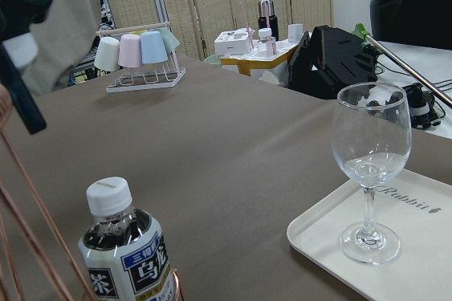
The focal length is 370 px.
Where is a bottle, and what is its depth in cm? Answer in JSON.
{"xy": [123, 250], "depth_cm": 26.4}
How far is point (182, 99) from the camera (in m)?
0.996
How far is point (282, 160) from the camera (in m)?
0.647
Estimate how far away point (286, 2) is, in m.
2.354
